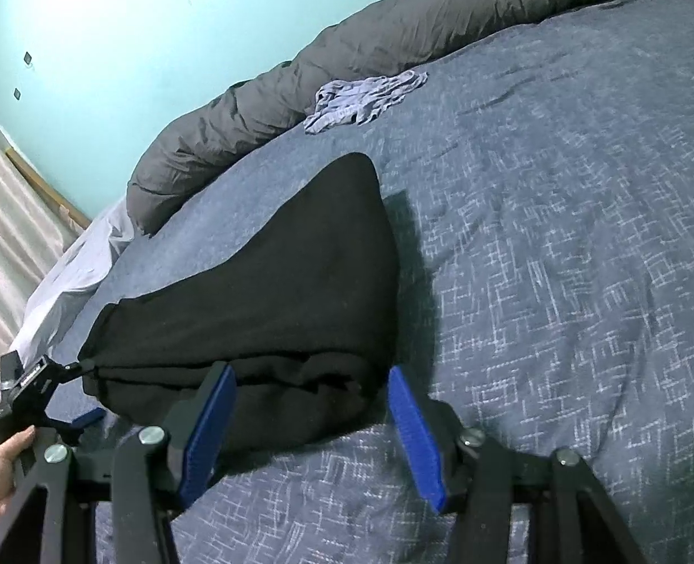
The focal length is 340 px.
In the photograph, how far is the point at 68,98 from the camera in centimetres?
104.1

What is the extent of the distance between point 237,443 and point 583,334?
21.4cm

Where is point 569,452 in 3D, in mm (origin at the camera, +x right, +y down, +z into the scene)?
(61, 45, 68)

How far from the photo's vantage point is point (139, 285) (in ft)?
2.10

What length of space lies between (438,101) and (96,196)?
186.9cm

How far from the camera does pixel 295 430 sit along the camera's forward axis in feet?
0.60

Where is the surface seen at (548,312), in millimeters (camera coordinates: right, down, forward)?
(110, 16, 161)

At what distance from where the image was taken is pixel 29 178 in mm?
1284

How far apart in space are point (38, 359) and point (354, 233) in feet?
3.77

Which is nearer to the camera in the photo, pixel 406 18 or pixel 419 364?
pixel 419 364

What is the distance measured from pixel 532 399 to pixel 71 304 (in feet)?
4.18

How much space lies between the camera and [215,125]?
0.81 m

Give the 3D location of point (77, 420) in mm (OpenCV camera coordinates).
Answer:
(-354, 188, 318)

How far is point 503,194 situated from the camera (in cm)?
23.9

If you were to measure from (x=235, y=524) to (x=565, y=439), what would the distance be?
0.647ft

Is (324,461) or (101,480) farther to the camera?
(324,461)

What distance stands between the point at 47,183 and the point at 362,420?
91.35 inches

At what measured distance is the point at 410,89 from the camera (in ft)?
1.78

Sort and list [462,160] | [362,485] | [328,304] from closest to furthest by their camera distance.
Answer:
[362,485] < [328,304] < [462,160]

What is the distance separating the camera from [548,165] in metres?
0.23

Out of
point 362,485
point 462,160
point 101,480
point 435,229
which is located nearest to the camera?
point 101,480

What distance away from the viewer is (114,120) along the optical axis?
1.15 metres

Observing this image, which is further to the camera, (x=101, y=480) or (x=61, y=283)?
(x=61, y=283)
